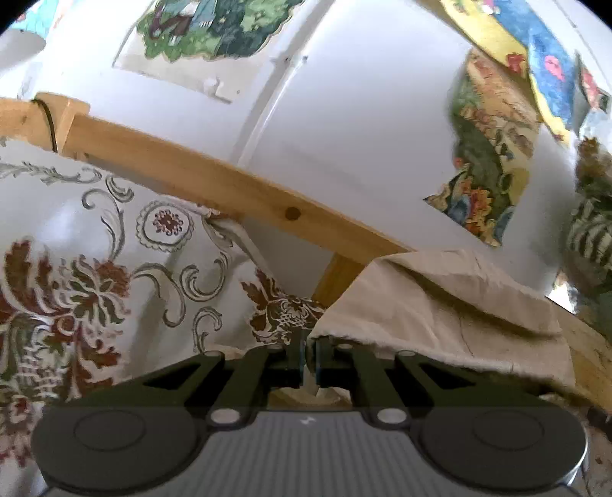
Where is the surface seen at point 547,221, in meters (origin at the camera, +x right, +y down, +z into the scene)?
(0.617, -0.113, 0.539)

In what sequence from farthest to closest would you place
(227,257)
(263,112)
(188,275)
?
(263,112)
(227,257)
(188,275)

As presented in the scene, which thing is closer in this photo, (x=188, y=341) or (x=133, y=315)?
(x=133, y=315)

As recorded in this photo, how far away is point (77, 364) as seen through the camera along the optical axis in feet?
0.46

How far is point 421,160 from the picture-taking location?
44.9 centimetres

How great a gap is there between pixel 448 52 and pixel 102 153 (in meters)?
0.62

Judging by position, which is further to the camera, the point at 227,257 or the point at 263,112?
the point at 263,112

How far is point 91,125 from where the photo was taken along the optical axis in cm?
28.9

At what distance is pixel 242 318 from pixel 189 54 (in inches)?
16.33

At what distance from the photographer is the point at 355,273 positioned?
0.42m

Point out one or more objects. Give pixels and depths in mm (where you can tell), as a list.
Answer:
- floral bedspread (77, 275): 169 mm
- wooden bed rail (230, 191): 358 mm
- beige garment (451, 317)

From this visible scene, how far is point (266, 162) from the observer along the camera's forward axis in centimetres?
41.1

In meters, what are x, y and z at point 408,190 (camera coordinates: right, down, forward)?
(0.170, -0.130, 0.462)

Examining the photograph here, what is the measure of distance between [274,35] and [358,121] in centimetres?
20.4

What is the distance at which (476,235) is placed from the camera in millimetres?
514

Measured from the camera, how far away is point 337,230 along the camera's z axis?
1.308 ft

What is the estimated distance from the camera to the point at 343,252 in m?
0.41

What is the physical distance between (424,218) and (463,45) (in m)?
0.39
